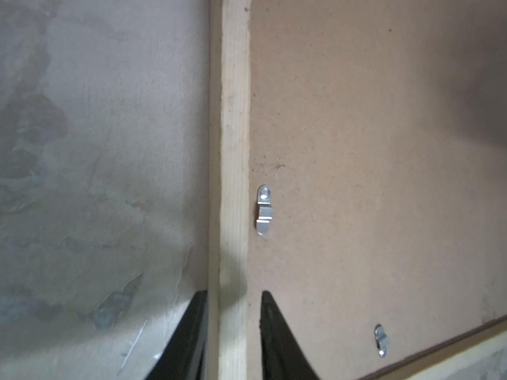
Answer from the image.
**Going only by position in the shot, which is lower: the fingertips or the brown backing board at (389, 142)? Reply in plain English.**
In the shot, the fingertips appear lower than the brown backing board at (389, 142).

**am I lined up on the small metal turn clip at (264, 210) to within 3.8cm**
yes

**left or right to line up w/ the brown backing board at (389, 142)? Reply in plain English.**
To line up with the brown backing board at (389, 142), the gripper must shift right.

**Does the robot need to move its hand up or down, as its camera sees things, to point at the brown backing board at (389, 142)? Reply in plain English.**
To face the brown backing board at (389, 142) head-on, the arm should shift in its camera frame up.

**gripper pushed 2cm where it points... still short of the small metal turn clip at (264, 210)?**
yes

